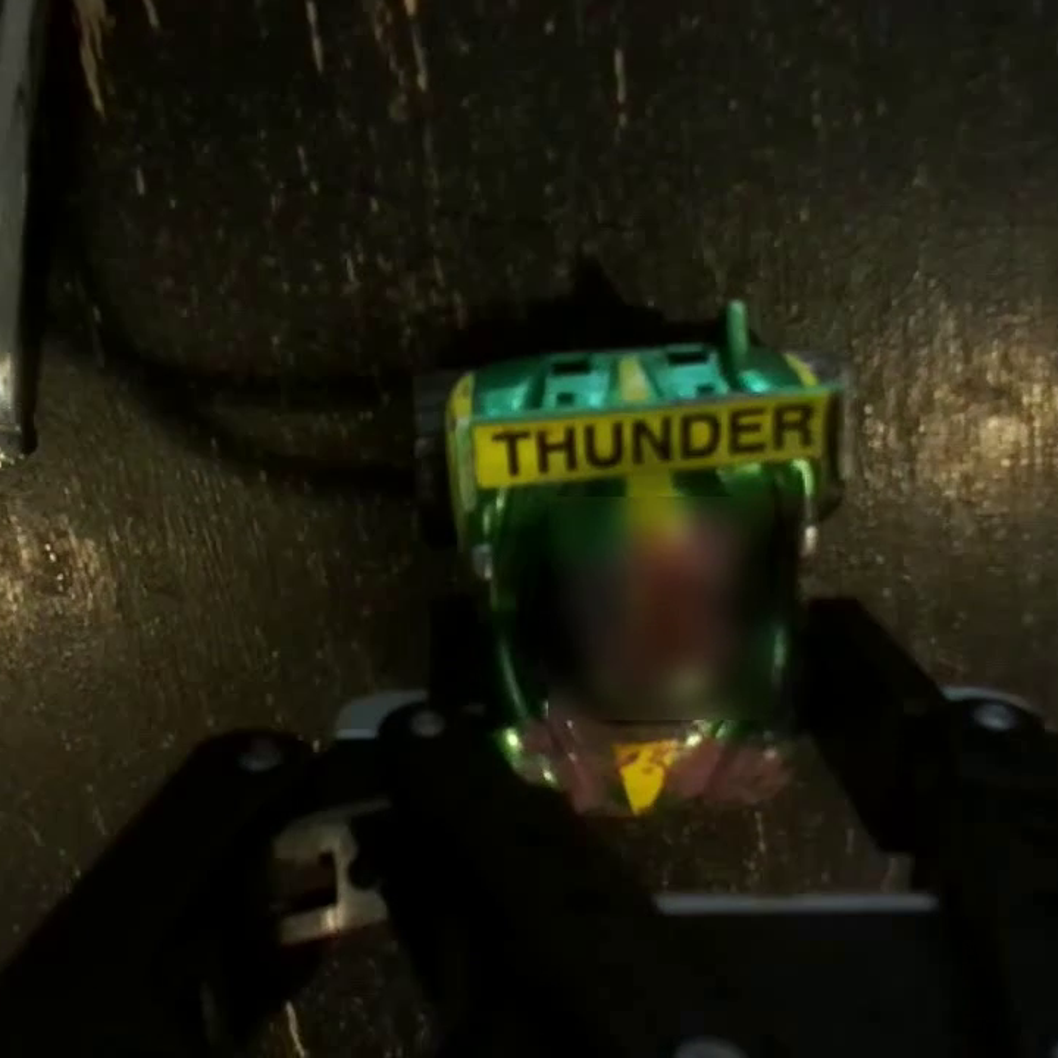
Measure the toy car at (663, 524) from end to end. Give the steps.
True span: about 7.0 cm
Edges: (624, 350), (726, 800)
Span in the image = sqrt((726 - 624)^2 + (800 - 350)^2) = 461 px
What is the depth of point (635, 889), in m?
0.09
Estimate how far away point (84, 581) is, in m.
0.20
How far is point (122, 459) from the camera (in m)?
0.19
